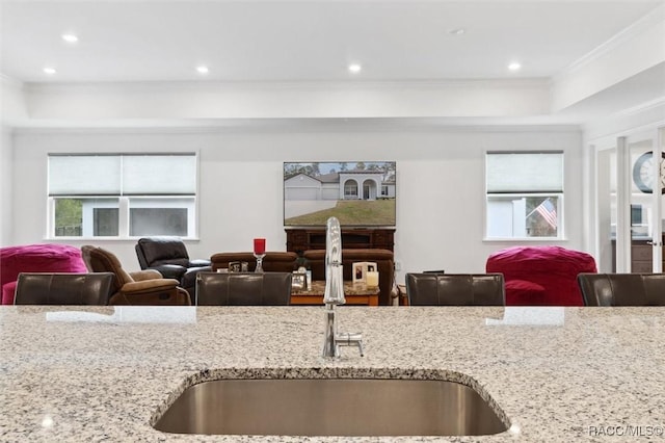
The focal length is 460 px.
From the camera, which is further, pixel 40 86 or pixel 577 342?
pixel 40 86

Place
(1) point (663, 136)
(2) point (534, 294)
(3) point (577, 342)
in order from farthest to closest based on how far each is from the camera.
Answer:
1. (1) point (663, 136)
2. (2) point (534, 294)
3. (3) point (577, 342)

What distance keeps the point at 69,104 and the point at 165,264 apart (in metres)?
2.43

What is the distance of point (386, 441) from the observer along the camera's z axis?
2.11 feet

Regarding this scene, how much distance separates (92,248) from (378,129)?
13.8 ft

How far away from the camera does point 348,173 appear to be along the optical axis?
21.3 ft

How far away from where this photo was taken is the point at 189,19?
3914mm

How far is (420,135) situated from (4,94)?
17.7 feet

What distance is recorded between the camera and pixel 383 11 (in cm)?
380

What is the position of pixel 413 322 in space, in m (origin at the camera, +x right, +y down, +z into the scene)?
(0.24, 0.31, 1.39)

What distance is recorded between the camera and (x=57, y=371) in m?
0.93

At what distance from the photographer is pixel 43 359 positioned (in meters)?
1.02

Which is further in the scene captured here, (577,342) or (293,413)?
(577,342)

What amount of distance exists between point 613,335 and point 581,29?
380 centimetres

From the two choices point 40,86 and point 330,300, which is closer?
point 330,300

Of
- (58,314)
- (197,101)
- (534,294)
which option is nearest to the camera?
(58,314)

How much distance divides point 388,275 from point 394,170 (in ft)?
9.47

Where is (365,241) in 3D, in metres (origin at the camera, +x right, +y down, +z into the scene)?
(0.46, 0.28, 6.42)

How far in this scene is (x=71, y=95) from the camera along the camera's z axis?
19.4 ft

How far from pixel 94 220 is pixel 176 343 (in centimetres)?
654

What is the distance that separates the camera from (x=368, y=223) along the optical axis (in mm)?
6488

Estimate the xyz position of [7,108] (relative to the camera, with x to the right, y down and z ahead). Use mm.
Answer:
(-4006, -1391, 5637)

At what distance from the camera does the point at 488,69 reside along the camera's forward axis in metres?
5.18
